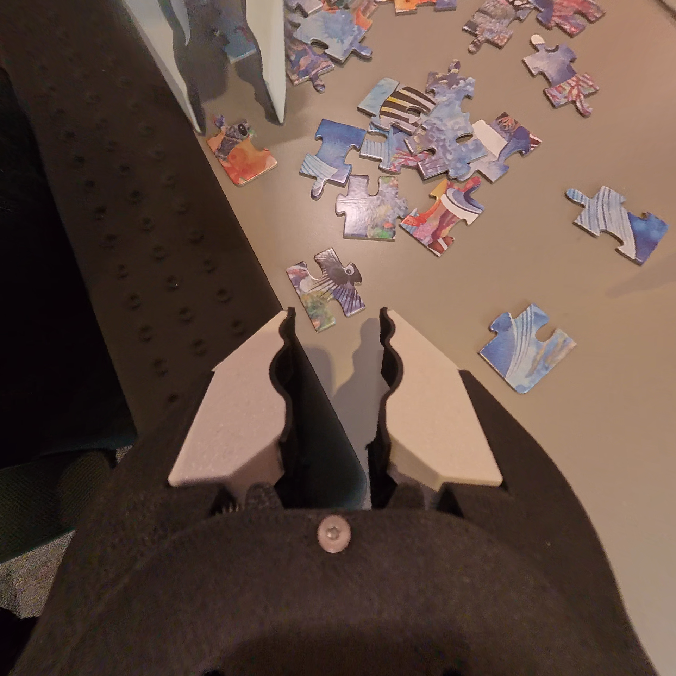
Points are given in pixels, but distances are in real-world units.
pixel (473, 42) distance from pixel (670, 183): 168 mm
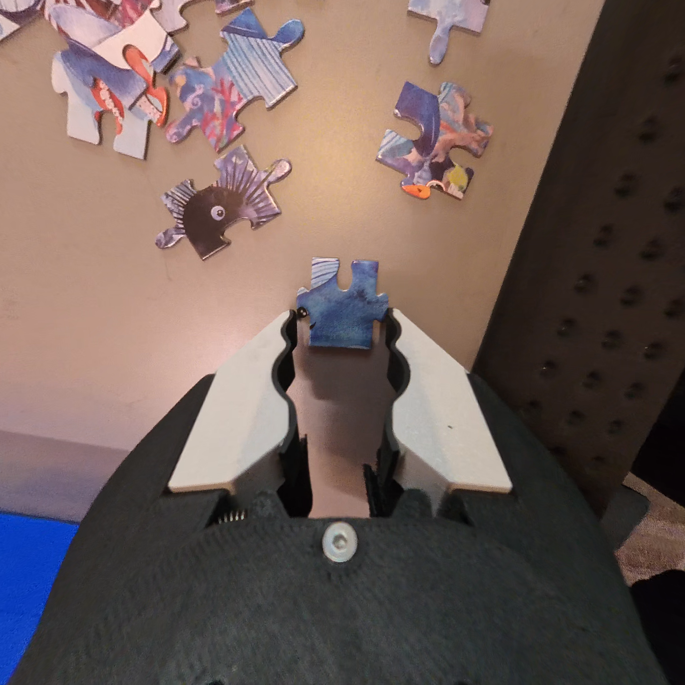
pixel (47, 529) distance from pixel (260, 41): 282 mm
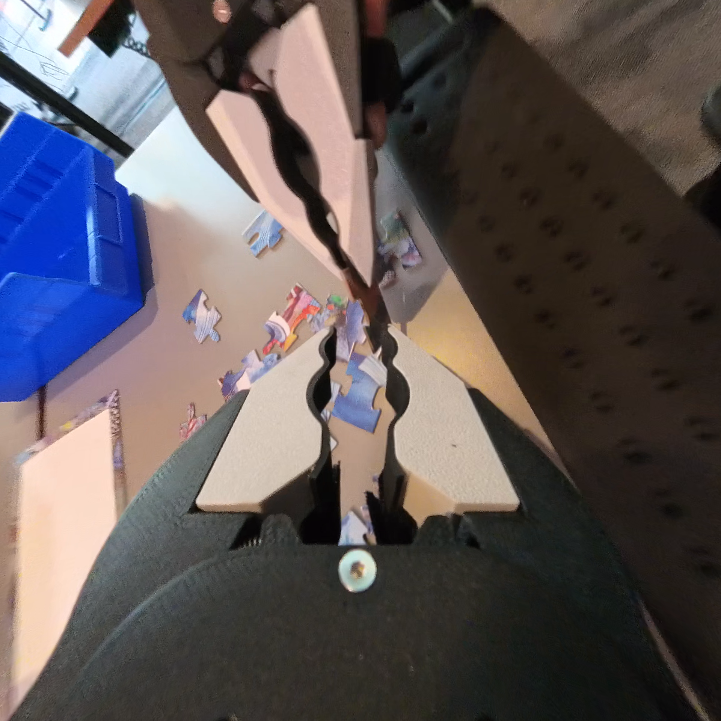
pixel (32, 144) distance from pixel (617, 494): 585 mm
